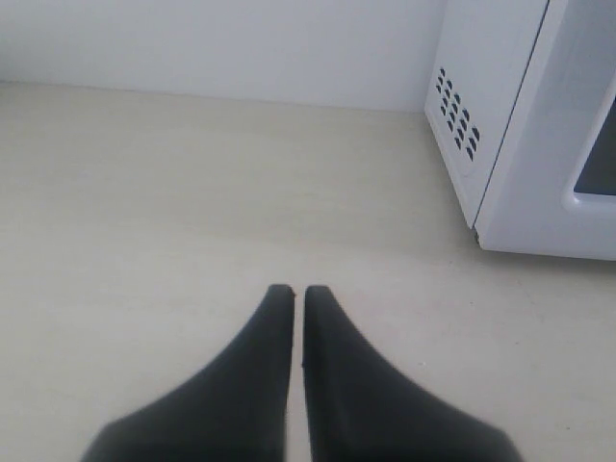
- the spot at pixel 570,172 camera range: 35.0 centimeters
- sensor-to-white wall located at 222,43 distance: 62.0 centimeters
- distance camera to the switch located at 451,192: no switch in view
